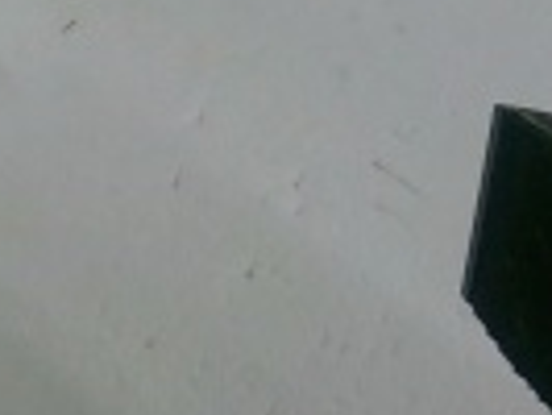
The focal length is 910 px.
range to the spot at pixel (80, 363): 186mm
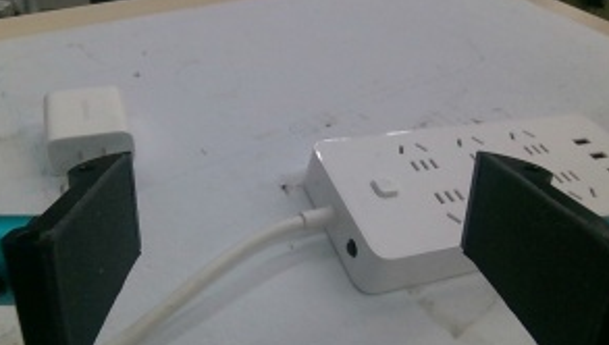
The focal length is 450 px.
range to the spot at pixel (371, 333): 213mm
